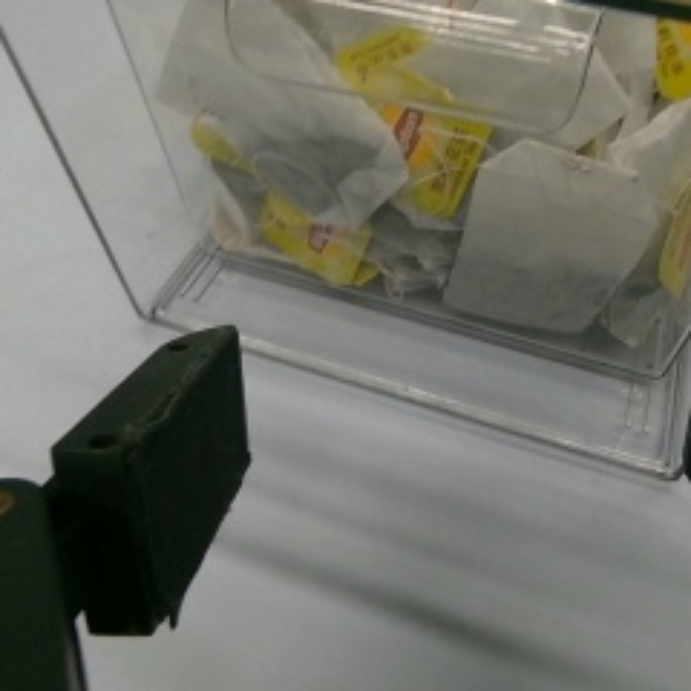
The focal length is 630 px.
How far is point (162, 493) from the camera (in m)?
0.073
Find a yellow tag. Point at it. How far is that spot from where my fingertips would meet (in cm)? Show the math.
Where the fingertips would meet: at (462, 393), depth ~ 11.2 cm
Yellow tag: at (326, 249), depth ~ 17.3 cm
Forward = object depth - fingertip depth = 17.3 - 11.2 = 6.1 cm
Right of the fingertips ~ -3.3 cm
Down from the fingertips ~ -3.5 cm
Total distance = sqrt(forward**2 + right**2 + down**2) = sqrt(6.1**2 + (-3.3)**2 + (-3.5)**2) = 7.8 cm
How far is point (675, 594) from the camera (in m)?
0.141
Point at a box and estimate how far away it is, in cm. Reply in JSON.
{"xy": [470, 191], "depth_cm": 14.3}
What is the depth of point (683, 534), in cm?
14.9
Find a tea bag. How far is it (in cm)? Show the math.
Location: (559, 223)
Edges: (466, 216), (632, 264)
Apparent span = sqrt((632 - 466)**2 + (264 - 216)**2) = 173 px
Physical span ~ 4.0 cm
Distance from the camera = focal length * physical span / apparent span = 630 * 4.0 / 173 = 14.6 cm
